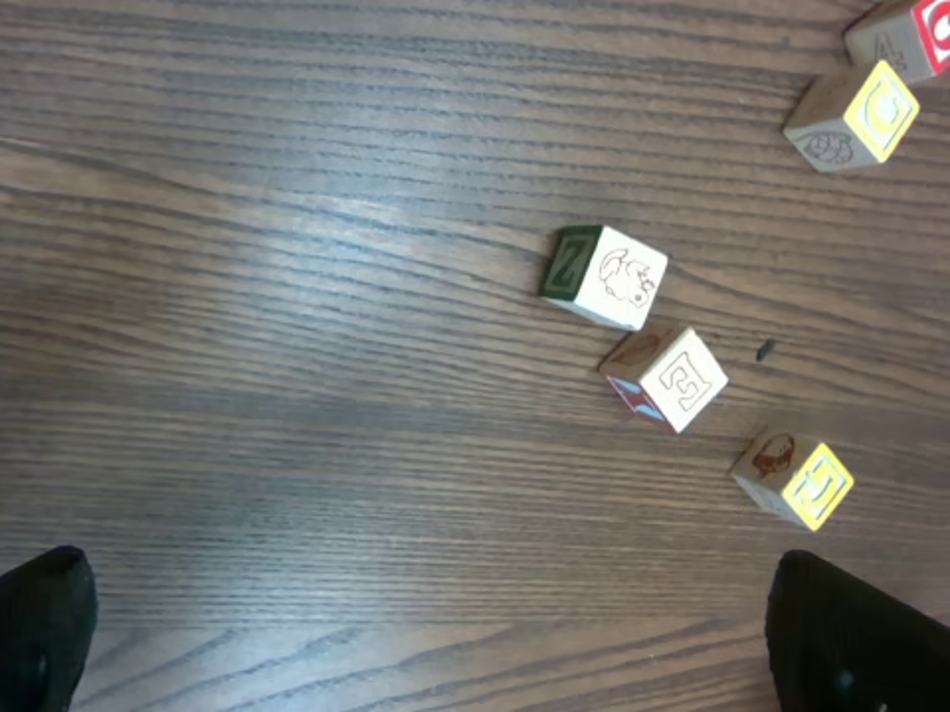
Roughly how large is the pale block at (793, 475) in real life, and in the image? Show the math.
Real size ≈ 4.0 cm
Edge pixels: (765, 511), (821, 441)
Apparent size = sqrt((821 - 765)^2 + (511 - 441)^2) = 90 px
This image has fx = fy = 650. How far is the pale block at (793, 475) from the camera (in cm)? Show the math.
Distance = focal length * real size / apparent size = 650 * 4.0 / 90 = 28.9 cm
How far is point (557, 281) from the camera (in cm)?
24.5
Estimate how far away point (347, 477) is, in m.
0.245
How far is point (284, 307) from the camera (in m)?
0.229
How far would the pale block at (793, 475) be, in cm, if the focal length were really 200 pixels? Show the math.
Distance = focal length * real size / apparent size = 200 * 4.0 / 90 = 8.9 cm
